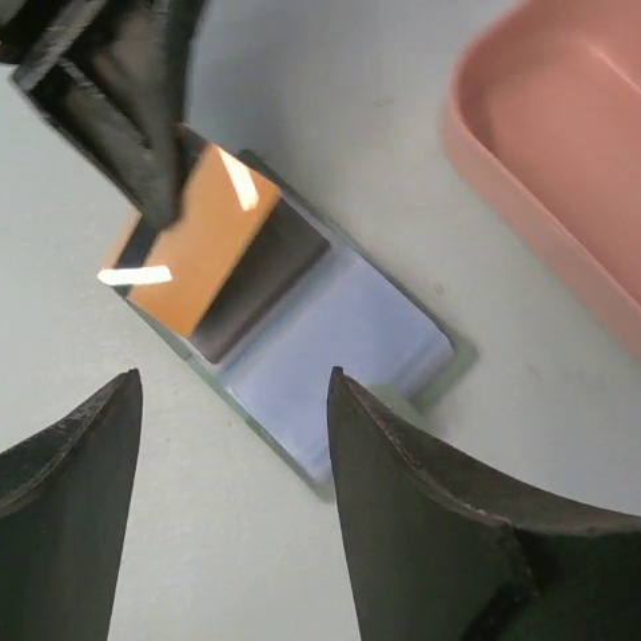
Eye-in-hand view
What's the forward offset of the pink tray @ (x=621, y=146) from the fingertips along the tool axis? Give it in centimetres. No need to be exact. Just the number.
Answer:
16
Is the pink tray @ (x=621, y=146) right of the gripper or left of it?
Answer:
right
